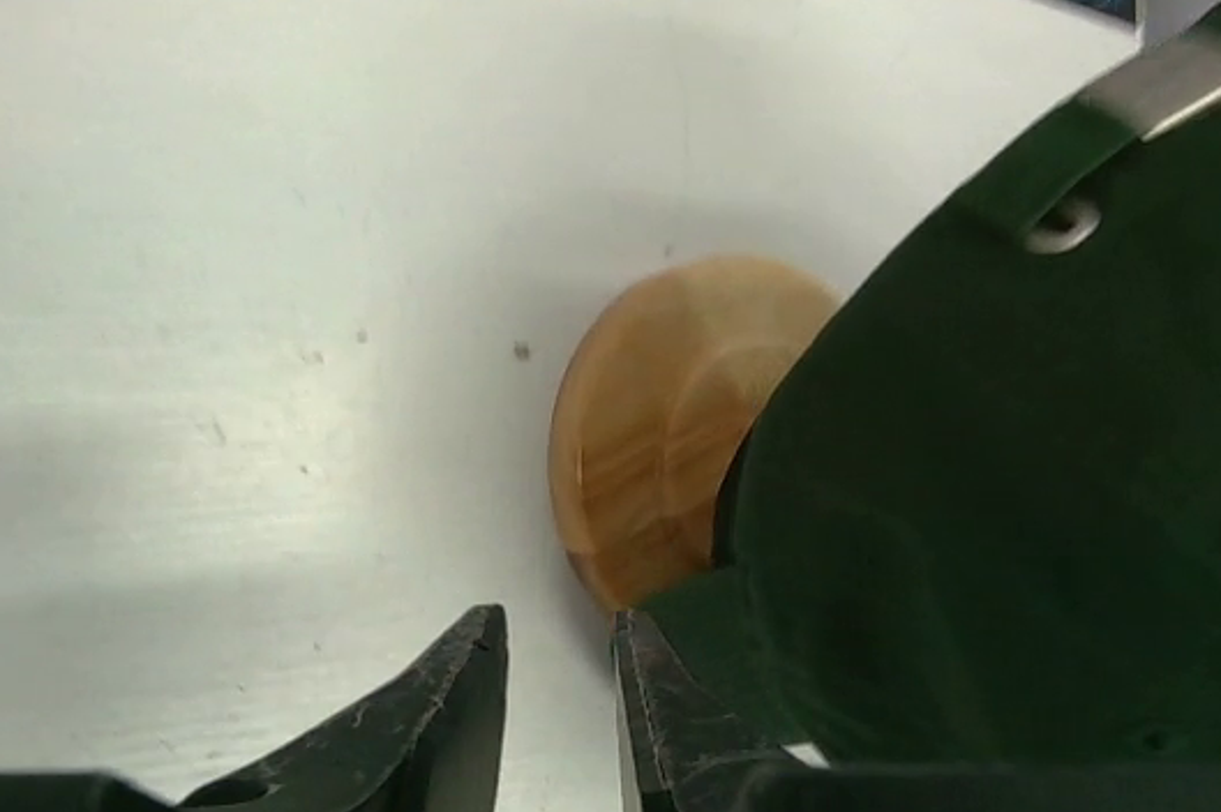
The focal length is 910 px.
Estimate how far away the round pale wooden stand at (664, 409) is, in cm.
33.3
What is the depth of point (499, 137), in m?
0.305
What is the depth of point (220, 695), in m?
0.268
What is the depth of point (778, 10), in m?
0.364
